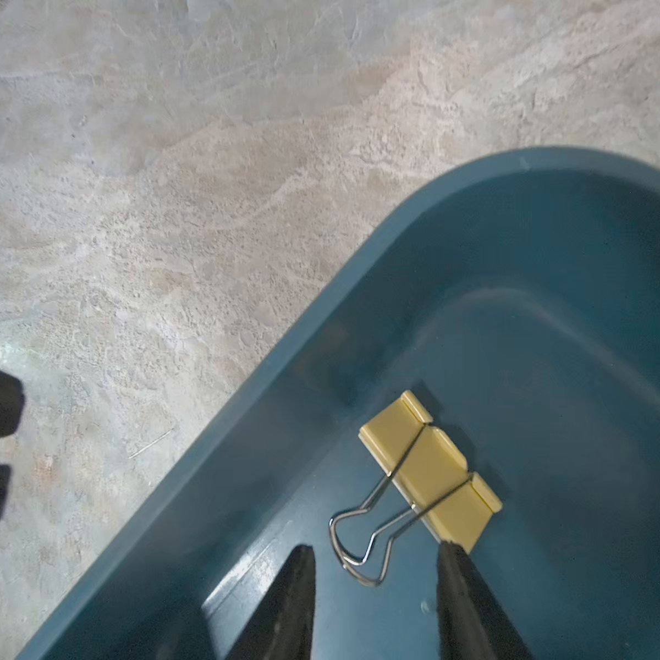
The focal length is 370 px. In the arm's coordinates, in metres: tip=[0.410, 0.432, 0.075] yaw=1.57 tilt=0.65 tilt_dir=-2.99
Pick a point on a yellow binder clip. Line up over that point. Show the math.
Yellow binder clip: at (422, 463)
Spot straight below the gripper: (392, 515)
Error right in the image ≈ 0.012 m
Error up in the image ≈ 0.019 m
Image right, in the arm's axes = (cos(yaw), sin(yaw)) = (cos(1.57), sin(1.57)) = (0.001, 1.000)
Image up, in the arm's axes = (-sin(yaw), cos(yaw)) = (-1.000, 0.001)
Move = error right * image right + error up * image up = 0.012 * (0.001, 1.000) + 0.019 * (-1.000, 0.001) = (-0.019, 0.012) m
Target = tip + move = (0.410, 0.432) + (-0.019, 0.012) = (0.391, 0.444) m
Distance to move = sqrt((-0.019)^2 + 0.012^2) = 0.022 m
Lined up already (within 0.02 m)? 0.022 >= 0.02, so no
